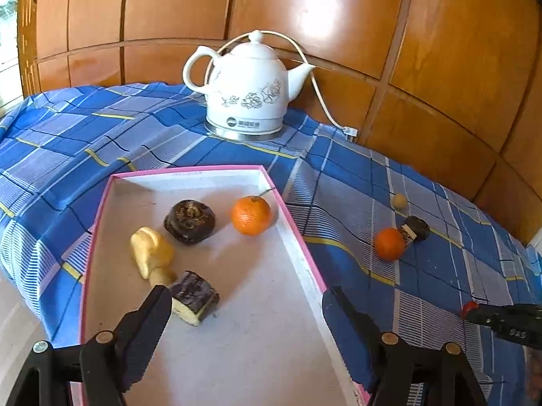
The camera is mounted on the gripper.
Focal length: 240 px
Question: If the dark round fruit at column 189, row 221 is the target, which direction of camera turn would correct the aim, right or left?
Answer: Left

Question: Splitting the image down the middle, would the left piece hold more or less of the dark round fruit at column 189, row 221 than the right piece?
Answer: More

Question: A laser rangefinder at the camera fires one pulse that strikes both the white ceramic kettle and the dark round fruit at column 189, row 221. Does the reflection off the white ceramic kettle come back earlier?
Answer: No

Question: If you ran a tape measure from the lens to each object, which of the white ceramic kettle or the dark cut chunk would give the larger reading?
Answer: The white ceramic kettle

